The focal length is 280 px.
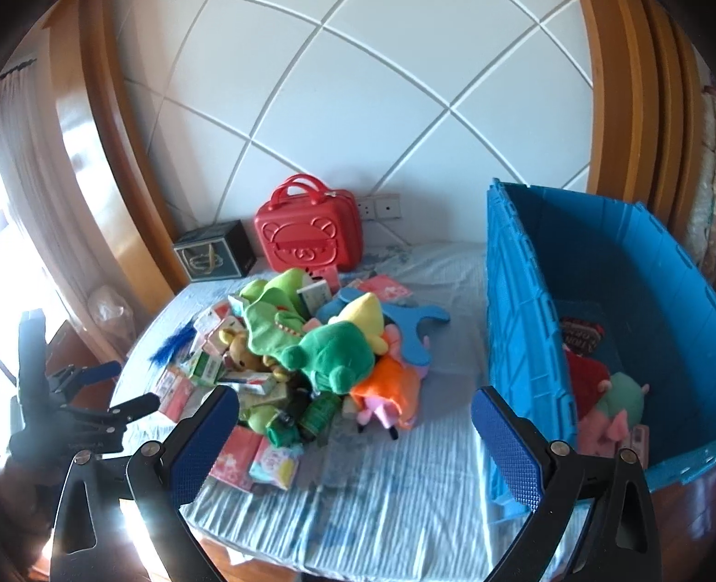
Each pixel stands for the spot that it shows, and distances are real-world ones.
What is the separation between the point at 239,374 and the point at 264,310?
13.6cm

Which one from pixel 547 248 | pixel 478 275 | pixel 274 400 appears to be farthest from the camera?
pixel 478 275

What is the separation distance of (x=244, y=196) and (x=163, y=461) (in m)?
0.869

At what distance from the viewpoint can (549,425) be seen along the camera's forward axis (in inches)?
6.44

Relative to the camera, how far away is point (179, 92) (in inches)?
21.80

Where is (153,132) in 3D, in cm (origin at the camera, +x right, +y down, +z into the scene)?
(-65.9, -52.4, 63.6)

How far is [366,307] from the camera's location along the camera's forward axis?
480 mm

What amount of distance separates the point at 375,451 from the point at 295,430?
14.0cm

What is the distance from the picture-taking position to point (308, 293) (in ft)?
2.005

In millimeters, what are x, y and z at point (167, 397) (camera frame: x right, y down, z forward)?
(-424, 233, 498)

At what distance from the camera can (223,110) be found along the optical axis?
2.015ft

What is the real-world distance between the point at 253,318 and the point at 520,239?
0.474m

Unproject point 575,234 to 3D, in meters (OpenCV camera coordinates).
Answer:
(0.505, -0.138, 0.510)

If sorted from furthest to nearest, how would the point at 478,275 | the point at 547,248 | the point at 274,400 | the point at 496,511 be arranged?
the point at 478,275 → the point at 547,248 → the point at 274,400 → the point at 496,511

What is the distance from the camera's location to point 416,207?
832 millimetres

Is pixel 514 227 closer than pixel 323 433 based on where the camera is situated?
Yes

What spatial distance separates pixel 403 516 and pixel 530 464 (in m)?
0.380

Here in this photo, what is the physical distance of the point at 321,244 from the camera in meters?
0.750

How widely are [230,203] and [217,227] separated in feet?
0.336

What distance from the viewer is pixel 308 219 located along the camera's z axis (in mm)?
707

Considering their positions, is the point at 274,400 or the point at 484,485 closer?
the point at 484,485

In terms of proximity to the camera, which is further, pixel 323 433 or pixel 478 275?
pixel 478 275

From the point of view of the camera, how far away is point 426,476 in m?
0.360
